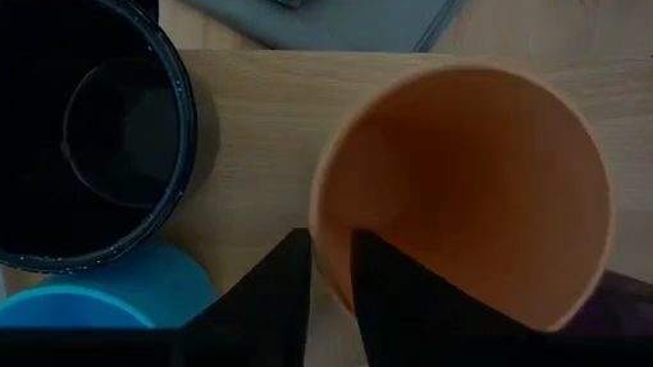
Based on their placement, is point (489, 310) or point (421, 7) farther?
point (421, 7)

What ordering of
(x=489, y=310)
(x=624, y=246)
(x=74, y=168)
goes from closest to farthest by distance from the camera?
(x=489, y=310), (x=74, y=168), (x=624, y=246)

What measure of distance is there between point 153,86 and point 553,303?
20.4 centimetres

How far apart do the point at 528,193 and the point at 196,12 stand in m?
0.22

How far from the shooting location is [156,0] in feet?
0.60

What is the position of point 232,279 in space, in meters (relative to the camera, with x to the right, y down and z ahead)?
(-0.054, 0.054, 0.232)

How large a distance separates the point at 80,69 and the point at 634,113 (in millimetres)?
300

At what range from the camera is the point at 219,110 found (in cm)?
22.1

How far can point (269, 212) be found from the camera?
0.23 m

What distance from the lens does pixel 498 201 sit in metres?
0.14

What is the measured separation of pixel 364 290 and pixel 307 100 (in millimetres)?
151

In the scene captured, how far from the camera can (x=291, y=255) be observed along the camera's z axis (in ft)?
0.28

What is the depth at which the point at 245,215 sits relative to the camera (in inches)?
9.00

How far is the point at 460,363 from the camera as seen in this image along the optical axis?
0.05m

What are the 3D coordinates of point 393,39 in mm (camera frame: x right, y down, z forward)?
(41, -90, 260)

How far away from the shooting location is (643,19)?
28.6 centimetres

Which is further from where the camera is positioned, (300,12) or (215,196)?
(300,12)

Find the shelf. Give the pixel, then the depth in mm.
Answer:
(260, 114), 223 mm
